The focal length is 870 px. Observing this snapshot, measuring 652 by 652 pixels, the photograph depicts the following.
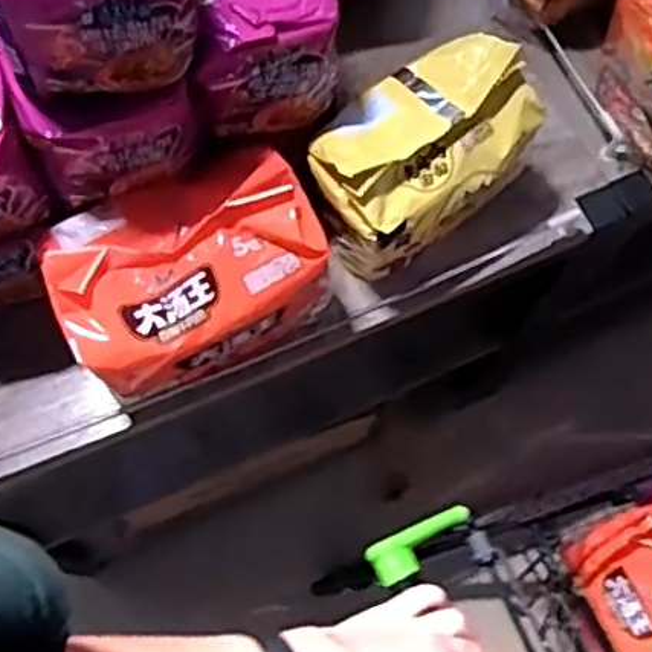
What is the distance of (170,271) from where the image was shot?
0.698 m

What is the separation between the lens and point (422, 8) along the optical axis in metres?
0.961

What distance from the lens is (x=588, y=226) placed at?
855 millimetres

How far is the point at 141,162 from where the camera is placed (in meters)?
0.688

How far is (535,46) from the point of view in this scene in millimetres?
925

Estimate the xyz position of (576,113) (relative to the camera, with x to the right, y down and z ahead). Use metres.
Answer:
(0.267, -0.227, 0.904)

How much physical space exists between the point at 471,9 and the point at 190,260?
48.7cm

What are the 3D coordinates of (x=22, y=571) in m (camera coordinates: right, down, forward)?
(-0.126, 0.101, 0.374)

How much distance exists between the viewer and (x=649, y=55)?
0.778m

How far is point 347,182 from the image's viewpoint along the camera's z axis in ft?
2.297

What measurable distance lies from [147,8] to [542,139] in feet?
1.700

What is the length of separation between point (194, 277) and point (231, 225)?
51 mm

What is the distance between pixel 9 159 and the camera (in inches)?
24.86

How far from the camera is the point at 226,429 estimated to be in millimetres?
1158

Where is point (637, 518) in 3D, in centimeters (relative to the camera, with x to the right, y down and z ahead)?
(36.5, 22.1, 103.8)

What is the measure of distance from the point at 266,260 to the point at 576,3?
1.469 feet

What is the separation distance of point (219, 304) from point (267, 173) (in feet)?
0.372

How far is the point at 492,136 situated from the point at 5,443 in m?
0.523
